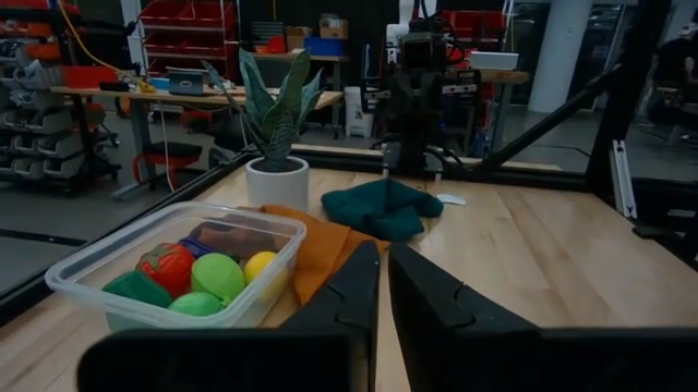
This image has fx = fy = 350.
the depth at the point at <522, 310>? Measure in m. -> 0.364 m
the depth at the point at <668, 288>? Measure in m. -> 0.416 m
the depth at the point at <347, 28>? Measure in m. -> 4.745 m
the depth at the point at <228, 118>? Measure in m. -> 3.206 m
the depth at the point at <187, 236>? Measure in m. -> 0.409 m
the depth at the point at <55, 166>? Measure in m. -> 3.127 m
